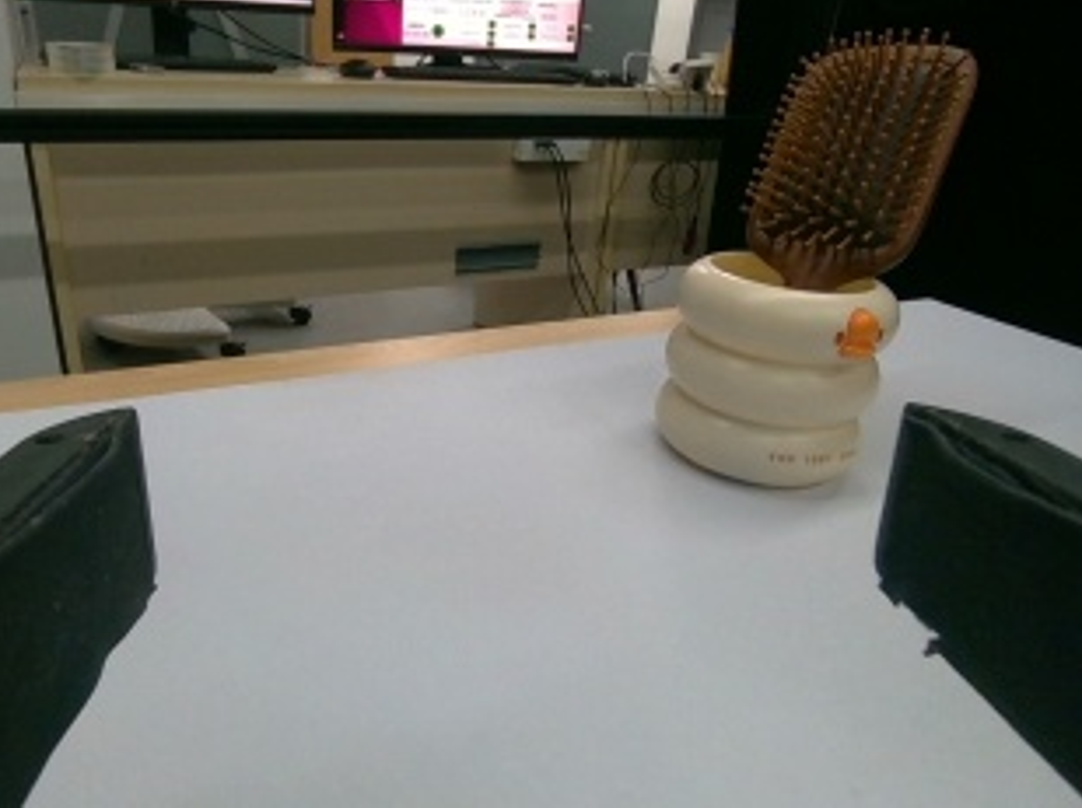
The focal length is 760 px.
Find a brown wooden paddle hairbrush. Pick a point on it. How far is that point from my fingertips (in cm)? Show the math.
Where the fingertips would meet: at (496, 438), depth ~ 11.4 cm
Brown wooden paddle hairbrush: at (877, 99), depth ~ 36.4 cm
Ahead = object depth - fingertip depth = 36.4 - 11.4 = 25.0 cm
Right of the fingertips ~ 20.5 cm
Down from the fingertips ~ -14.7 cm
Straight-line distance = sqrt(ahead**2 + right**2 + down**2) = sqrt(25.0**2 + 20.5**2 + (-14.7)**2) = 35.5 cm
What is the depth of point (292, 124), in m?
1.105
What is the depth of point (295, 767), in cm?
21.9
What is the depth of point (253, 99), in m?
1.321
